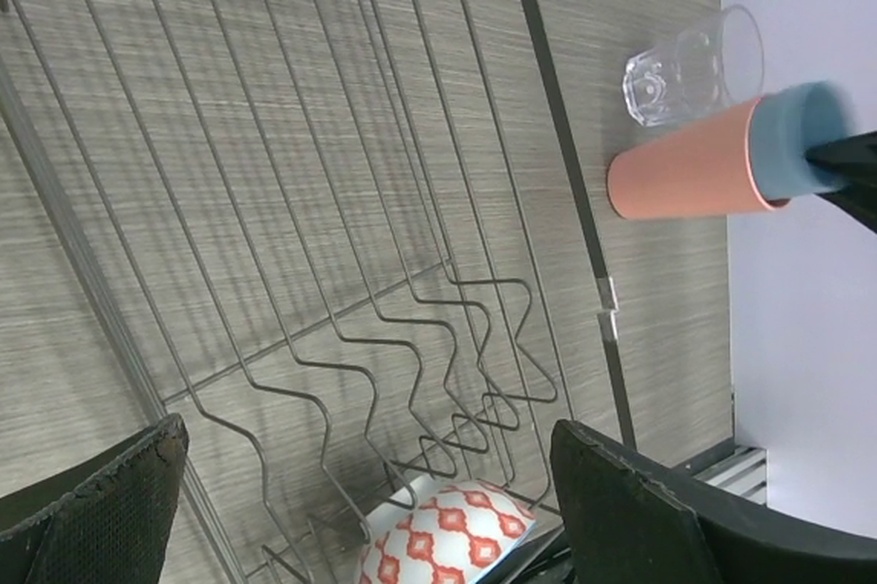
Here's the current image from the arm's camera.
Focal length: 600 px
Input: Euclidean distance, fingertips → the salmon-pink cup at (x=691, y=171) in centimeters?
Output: 42.7 cm
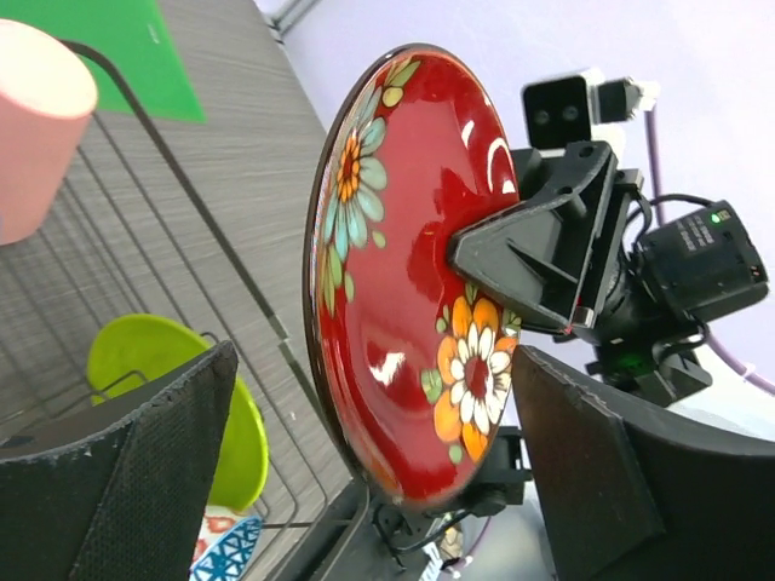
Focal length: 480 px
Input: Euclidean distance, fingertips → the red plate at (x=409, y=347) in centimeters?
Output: 1.4 cm
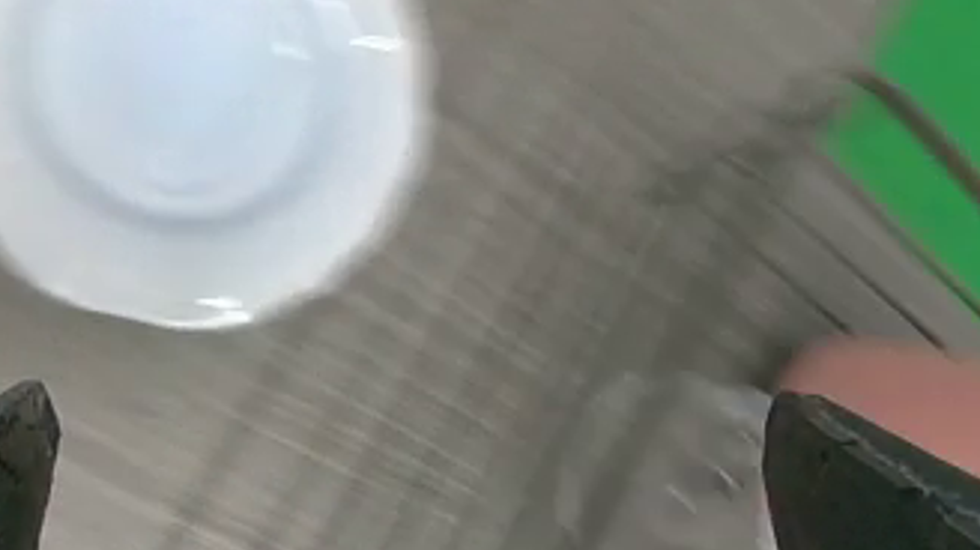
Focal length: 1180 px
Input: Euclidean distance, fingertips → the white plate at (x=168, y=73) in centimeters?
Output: 21.3 cm
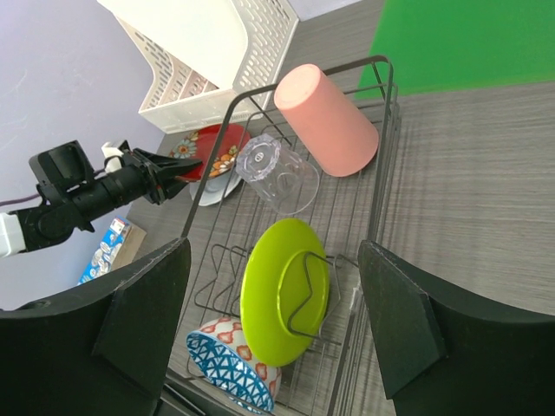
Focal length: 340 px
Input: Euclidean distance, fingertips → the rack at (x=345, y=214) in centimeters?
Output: 30.7 cm
